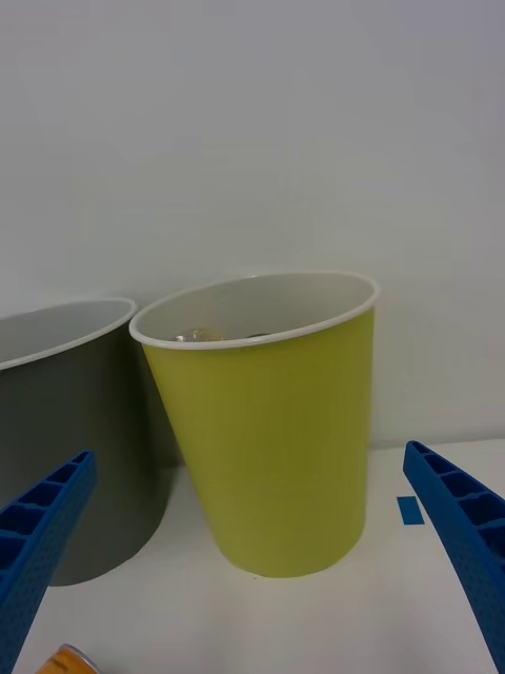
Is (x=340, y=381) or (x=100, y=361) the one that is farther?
(x=100, y=361)

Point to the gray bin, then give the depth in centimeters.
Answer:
[73, 442], 33.8 centimeters

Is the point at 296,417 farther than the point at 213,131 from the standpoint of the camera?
No

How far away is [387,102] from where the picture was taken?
37.6cm

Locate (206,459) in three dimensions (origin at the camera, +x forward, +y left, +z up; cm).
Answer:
(32.2, 3.5, -9.5)

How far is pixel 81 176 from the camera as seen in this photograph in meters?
0.421

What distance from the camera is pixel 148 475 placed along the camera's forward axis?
1.397ft

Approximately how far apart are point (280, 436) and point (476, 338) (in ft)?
0.919

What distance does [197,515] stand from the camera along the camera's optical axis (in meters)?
0.433

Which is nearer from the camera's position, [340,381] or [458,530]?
[458,530]

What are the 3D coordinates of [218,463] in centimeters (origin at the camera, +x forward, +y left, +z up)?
(31.6, 2.5, -9.7)

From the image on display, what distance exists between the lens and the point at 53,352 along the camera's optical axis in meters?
0.301

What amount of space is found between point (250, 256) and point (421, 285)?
18.0 cm

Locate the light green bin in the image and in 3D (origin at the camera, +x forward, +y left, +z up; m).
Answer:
(275, 442), at (0.296, -0.017, -0.075)

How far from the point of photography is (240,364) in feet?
0.850

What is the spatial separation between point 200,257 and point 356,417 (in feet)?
0.762

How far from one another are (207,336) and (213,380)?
0.143 m

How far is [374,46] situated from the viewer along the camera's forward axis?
362 millimetres

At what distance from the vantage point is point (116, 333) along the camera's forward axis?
0.354m
